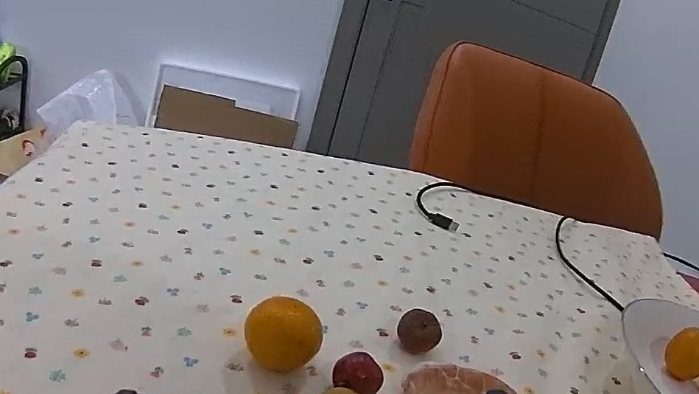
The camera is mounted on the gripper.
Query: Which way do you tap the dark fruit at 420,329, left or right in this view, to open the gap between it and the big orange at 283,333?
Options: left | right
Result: right
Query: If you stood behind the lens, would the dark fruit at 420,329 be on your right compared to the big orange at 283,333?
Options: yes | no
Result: yes
